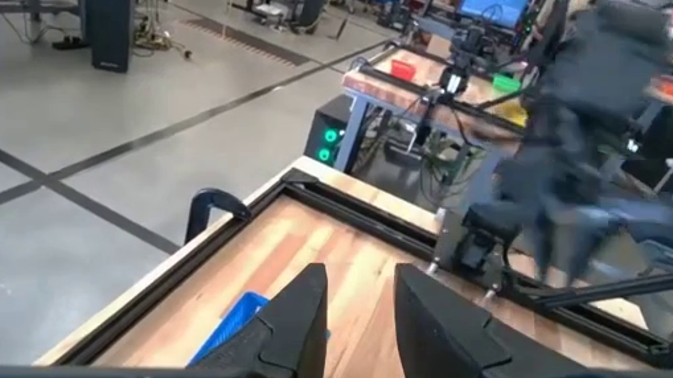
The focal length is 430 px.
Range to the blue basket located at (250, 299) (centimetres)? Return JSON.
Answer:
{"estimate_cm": 51.2}
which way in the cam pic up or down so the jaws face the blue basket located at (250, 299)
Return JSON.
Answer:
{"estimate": "down"}
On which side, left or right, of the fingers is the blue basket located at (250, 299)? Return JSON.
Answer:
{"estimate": "left"}
